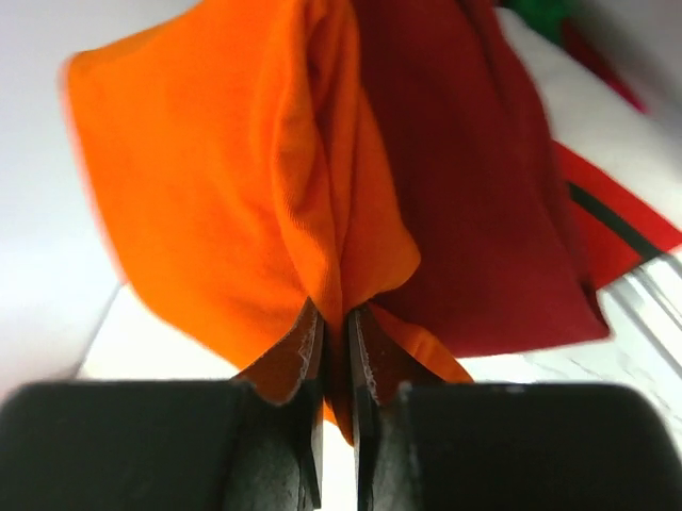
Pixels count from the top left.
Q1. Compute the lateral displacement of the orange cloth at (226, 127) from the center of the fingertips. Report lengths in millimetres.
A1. left by 37 millimetres

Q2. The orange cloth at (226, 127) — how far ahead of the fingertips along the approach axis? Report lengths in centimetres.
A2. 5 centimetres

